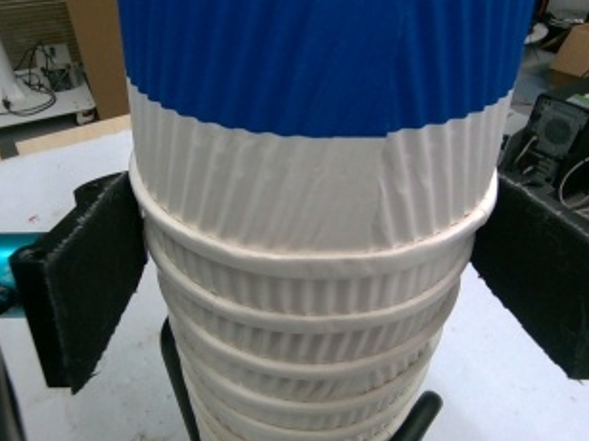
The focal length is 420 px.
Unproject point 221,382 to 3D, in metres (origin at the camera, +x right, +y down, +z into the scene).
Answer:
(-0.015, 0.034, 0.087)

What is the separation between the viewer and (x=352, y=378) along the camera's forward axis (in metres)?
0.080

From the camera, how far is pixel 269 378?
0.264 ft

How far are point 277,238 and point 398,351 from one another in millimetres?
36

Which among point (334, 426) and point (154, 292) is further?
point (154, 292)

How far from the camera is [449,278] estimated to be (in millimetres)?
76

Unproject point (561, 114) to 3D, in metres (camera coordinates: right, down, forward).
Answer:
(0.842, -0.338, 1.352)

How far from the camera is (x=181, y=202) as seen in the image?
64 millimetres

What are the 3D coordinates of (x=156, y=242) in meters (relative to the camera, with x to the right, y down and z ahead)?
(-0.026, 0.004, 0.077)

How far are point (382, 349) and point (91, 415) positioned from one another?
24.0 cm

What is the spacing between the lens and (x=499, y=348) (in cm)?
29.4

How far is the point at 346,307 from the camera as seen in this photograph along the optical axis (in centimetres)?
6.7

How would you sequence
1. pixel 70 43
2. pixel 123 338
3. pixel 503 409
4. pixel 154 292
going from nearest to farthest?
pixel 503 409 → pixel 123 338 → pixel 154 292 → pixel 70 43

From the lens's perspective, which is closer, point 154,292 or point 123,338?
point 123,338

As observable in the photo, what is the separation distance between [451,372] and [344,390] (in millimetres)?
226

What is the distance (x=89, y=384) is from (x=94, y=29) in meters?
1.757

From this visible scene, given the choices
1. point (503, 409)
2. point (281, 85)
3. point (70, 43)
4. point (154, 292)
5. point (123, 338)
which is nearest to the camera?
point (281, 85)

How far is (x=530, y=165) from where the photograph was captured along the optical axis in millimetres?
1505

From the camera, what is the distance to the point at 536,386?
0.274m

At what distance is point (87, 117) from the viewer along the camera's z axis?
5.953 ft

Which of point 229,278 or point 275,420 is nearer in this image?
point 229,278

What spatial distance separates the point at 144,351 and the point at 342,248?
0.859ft

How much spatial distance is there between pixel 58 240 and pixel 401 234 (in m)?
0.056
